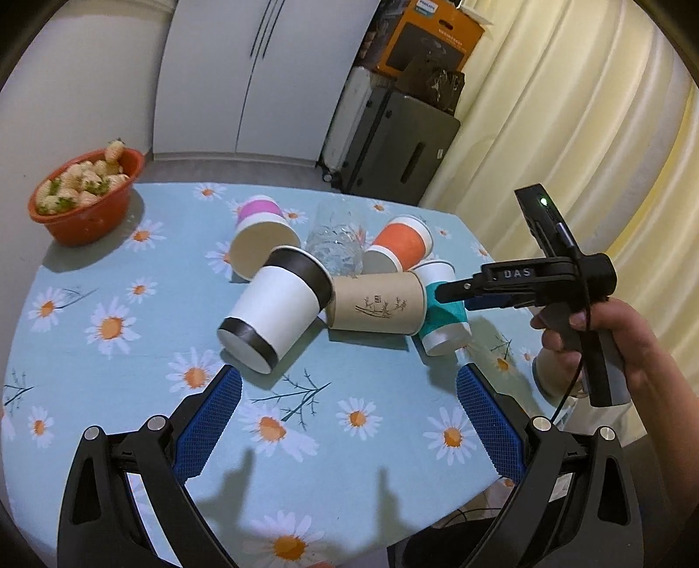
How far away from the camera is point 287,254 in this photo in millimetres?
224

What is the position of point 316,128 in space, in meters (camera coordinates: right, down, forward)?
(-0.194, -0.938, 1.328)

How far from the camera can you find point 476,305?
0.977 feet

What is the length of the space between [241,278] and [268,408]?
14.4 centimetres

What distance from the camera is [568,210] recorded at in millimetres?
663

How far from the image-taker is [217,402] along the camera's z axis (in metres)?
0.087

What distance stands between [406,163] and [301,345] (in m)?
1.122

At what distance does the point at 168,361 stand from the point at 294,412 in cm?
11.8

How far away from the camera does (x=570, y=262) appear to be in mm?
165

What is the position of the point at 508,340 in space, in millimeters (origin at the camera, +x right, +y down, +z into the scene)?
(247, 74, 366)

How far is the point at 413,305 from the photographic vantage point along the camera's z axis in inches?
9.98

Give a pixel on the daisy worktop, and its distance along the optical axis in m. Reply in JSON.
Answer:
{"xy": [131, 393], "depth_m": 0.155}

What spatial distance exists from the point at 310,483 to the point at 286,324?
0.417 ft

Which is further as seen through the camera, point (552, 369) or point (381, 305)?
point (552, 369)

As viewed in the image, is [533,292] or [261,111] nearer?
[533,292]

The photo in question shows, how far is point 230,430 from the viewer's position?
175 mm

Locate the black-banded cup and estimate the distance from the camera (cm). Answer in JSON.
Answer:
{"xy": [275, 310], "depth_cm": 19.6}

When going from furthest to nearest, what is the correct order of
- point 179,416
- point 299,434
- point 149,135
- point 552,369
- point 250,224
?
point 149,135
point 552,369
point 250,224
point 299,434
point 179,416

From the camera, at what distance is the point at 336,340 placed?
0.268 m
